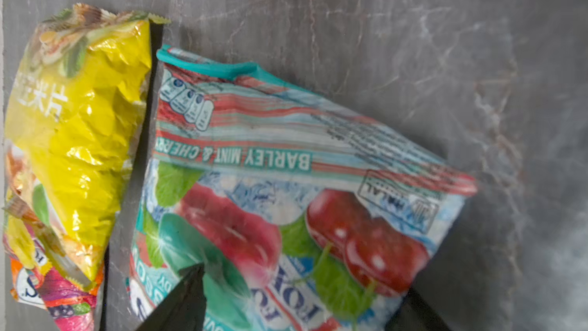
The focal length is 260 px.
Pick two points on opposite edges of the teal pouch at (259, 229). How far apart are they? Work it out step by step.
True span ≈ 10.5 cm
Edge pixels: (146, 176), (403, 298)
Apparent span = √((403 - 146)² + (298 - 176)²) = 284 px
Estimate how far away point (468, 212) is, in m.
0.081
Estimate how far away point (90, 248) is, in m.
0.135
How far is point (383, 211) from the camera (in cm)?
7.3
